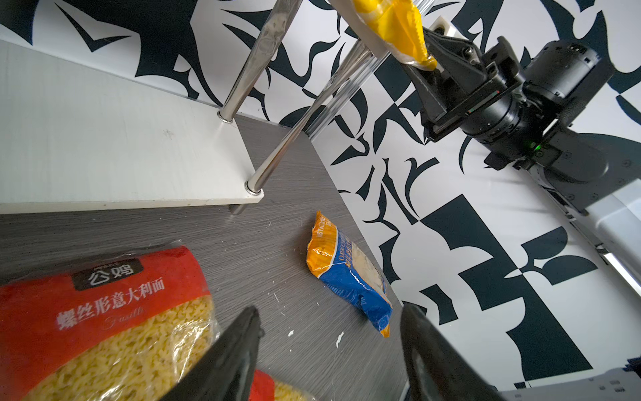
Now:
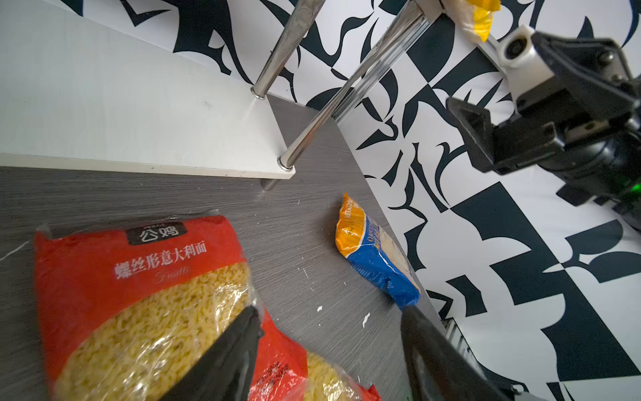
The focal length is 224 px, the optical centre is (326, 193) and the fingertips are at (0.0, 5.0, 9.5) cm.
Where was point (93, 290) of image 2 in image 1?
[30, 345]
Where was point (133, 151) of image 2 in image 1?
[82, 189]
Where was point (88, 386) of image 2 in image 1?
out of view
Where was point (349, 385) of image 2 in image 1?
out of view
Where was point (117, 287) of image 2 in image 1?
[59, 339]
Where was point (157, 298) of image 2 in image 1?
[106, 346]
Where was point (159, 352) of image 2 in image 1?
out of view
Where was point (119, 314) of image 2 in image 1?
[61, 368]
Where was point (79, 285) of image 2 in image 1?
[14, 341]
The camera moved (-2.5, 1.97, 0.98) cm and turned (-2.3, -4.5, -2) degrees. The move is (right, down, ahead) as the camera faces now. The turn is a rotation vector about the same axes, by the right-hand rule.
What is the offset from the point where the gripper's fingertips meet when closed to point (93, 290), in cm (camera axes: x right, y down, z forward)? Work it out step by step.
In image 1: (30, 345)
Lens distortion: small, but non-square pixels can throw off triangulation
Estimated depth: about 17.9 cm
Right of the camera: about -18.7 cm
Down from the camera: about 7.3 cm
From the fingertips = (right, down, depth) - fingertips = (-18.7, 7.3, 17.9) - (0.0, 5.0, 9.5) = (-18.7, 2.3, 8.4) cm
Between the fingers? no
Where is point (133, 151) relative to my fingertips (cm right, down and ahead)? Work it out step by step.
In image 1: (82, 189)
Lens distortion: small, but non-square pixels can throw off triangulation
Estimated depth: about 23.5 cm
Right of the camera: about -20.3 cm
Down from the camera: about -4.1 cm
From the fingertips = (right, down, depth) - fingertips = (-20.3, -4.1, 23.5) - (0.0, 5.0, 9.5) = (-20.3, -9.1, 14.0) cm
Between the fingers? no
